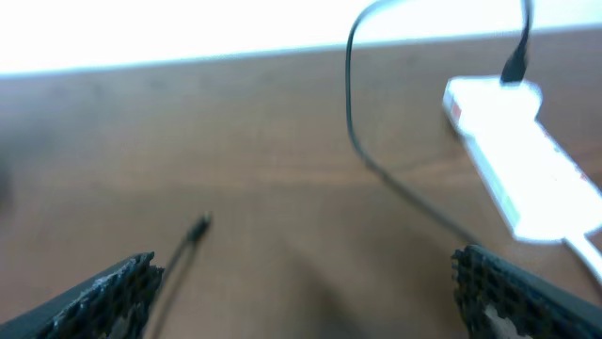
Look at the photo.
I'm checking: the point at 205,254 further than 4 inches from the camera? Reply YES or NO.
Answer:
YES
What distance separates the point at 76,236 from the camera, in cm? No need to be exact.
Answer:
28 centimeters
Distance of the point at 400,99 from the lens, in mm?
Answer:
382 millimeters
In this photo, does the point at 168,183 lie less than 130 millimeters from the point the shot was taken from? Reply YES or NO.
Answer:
NO
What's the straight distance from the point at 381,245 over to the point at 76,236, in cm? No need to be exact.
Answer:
28 centimeters
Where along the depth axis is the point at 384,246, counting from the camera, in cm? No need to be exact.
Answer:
23 centimeters
